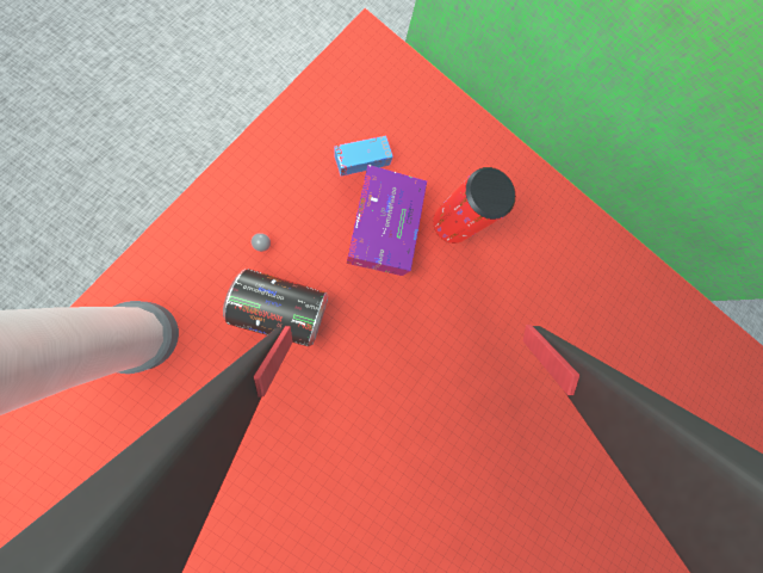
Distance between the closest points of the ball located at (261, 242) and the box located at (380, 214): 108 mm
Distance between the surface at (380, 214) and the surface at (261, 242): 166 mm
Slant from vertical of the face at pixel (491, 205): 90°
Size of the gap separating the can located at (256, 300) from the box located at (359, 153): 180 mm
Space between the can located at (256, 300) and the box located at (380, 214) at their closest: 54 mm
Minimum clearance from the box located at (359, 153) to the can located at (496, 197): 103 mm
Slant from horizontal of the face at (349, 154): 0°
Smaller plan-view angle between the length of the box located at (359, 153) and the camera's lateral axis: 18°
